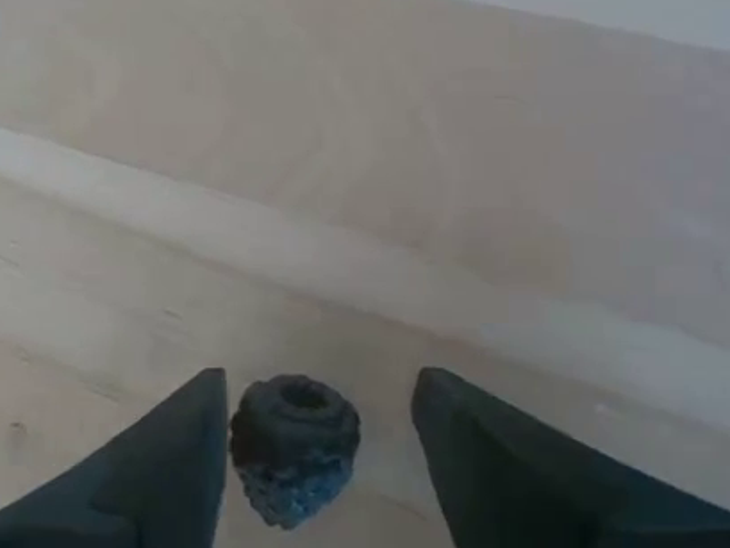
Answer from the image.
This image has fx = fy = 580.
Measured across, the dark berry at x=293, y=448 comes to 1.9 cm.
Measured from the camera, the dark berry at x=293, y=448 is 8.6 cm away.
